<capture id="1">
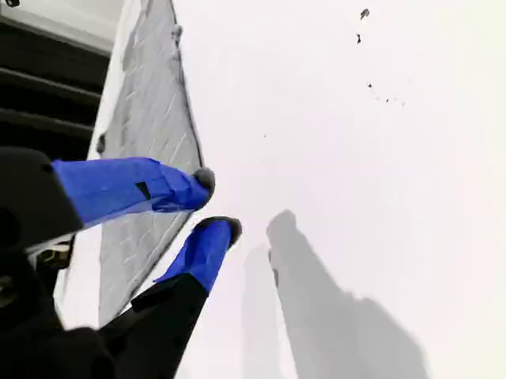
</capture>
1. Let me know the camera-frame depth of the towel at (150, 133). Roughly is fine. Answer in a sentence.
The towel at (150, 133) is at a depth of 14 inches.
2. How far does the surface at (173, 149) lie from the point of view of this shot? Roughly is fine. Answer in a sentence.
From the lens, the surface at (173, 149) is about 11 inches away.
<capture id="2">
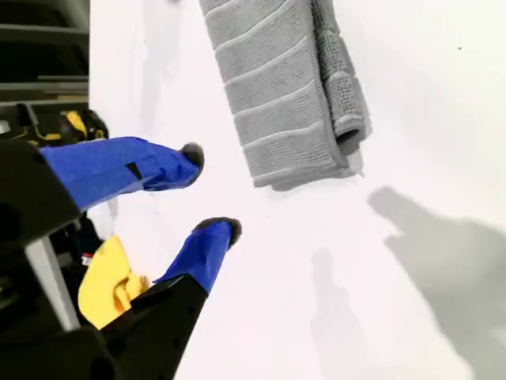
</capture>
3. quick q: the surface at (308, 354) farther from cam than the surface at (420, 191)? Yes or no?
Yes
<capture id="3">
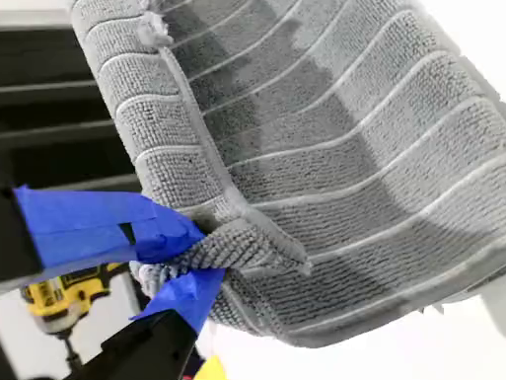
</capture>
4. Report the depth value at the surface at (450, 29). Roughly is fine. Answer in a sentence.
The distance between the lens and the surface at (450, 29) is 8 inches.
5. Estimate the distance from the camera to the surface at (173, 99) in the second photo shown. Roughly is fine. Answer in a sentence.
Seen from the camera, the surface at (173, 99) in the second photo shown lies at a depth of 16 inches.
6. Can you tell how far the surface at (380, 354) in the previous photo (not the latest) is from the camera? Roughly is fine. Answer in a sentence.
The range from the camera to the surface at (380, 354) in the previous photo (not the latest) is 9 inches.
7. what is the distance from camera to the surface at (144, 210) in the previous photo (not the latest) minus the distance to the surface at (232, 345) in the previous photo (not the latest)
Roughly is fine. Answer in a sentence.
The distance from the camera to the surface at (144, 210) in the previous photo (not the latest) minus the distance to the surface at (232, 345) in the previous photo (not the latest) comes out to 6 inches.
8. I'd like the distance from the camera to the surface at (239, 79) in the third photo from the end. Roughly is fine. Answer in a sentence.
The surface at (239, 79) in the third photo from the end appears at a camera distance of 8 inches.
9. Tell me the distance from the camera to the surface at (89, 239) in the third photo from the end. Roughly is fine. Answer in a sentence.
The surface at (89, 239) in the third photo from the end has a depth from the camera of 23 inches.
